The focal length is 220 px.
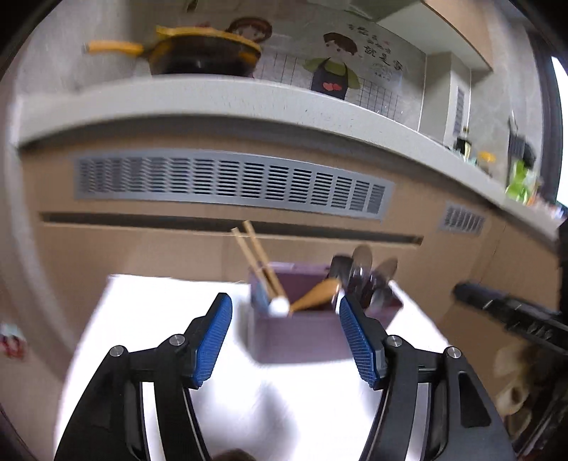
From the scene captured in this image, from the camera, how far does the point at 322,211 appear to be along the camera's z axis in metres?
0.366

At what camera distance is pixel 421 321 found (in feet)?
1.167

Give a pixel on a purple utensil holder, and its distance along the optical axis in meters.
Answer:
[298,333], 0.217 meters

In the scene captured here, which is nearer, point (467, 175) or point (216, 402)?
point (216, 402)

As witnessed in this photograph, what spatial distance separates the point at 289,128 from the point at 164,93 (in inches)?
7.46

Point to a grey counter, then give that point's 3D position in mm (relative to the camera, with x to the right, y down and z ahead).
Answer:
[249, 98], at (-47, -185, 242)

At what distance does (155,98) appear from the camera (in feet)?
0.685

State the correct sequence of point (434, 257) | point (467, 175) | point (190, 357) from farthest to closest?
point (434, 257), point (467, 175), point (190, 357)

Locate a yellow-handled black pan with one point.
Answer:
[199, 53]

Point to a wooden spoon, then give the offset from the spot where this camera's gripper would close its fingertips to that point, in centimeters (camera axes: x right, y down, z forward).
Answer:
(316, 294), offset (4.0, 3.3, 13.0)

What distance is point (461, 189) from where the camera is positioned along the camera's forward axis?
1.377ft

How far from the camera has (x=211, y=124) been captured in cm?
26.8

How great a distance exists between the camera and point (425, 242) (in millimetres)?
463

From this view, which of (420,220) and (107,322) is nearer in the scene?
(107,322)

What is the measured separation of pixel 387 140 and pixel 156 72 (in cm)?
54.6

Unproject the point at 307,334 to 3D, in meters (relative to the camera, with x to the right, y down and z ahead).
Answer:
(0.024, 0.101, 0.219)

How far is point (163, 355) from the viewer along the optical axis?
0.210ft

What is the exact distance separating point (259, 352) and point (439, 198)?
48.9 cm

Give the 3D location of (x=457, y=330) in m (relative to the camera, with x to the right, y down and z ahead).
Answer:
(0.712, 0.373, 0.631)

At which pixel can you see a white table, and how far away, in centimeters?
(170, 318), 28.0 centimeters

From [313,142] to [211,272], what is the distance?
0.281 meters

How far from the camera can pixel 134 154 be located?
256 millimetres
